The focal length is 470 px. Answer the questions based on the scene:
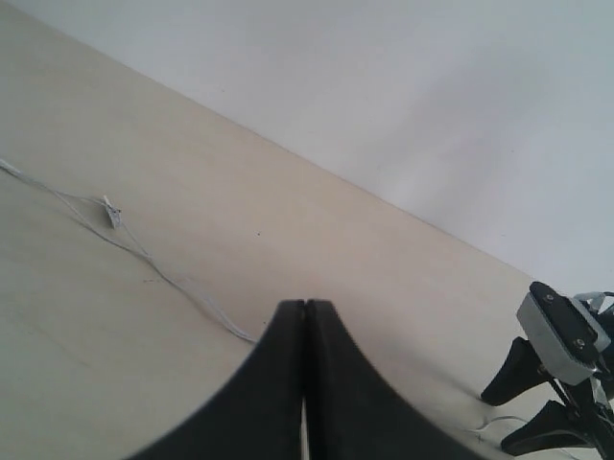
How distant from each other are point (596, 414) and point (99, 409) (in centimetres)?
32.9

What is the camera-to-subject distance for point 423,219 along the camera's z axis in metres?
0.76

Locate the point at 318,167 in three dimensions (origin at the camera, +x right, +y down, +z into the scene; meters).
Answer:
(0.020, -0.062, 0.708)

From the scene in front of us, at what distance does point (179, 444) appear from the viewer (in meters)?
0.06

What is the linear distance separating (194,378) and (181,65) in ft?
1.48

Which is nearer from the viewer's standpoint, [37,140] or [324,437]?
[324,437]

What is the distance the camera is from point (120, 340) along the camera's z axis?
12.40 inches

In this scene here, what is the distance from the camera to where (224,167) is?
0.56 meters

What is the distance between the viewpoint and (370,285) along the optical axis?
529 mm

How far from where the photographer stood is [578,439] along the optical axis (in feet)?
1.19

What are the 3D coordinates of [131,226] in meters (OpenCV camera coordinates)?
(-0.147, 0.015, 0.403)

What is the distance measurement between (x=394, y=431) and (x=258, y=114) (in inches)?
24.95

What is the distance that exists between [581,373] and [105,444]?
0.31 metres

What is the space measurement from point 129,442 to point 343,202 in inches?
17.35

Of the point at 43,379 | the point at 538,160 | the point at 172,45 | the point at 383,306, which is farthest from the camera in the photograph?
the point at 538,160

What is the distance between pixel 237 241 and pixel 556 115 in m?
0.49

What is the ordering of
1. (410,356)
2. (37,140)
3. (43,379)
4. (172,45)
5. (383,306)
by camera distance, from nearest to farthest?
(43,379), (37,140), (410,356), (383,306), (172,45)

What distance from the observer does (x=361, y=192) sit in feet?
2.36

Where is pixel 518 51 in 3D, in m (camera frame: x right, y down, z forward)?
(0.277, -0.204, 0.618)

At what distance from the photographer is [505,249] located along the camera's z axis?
791mm

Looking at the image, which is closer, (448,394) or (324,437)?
(324,437)

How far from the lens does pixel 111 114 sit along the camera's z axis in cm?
52.3

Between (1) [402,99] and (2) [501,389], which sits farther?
(1) [402,99]
